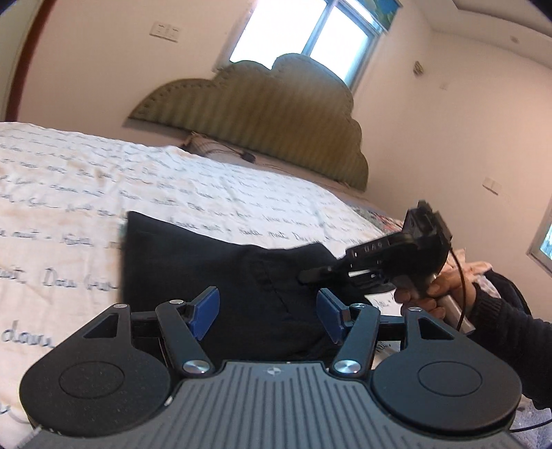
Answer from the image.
- 3D distance between the bed near (86, 207) and the point at (431, 413): 39.8 cm.
- distance from the point at (438, 325) to the point at (148, 284): 23.0 cm.
- proximity winner the point at (166, 66) vs the bed near (86, 207): The bed near (86, 207).
- the point at (438, 325) z-depth: 7.6 cm.
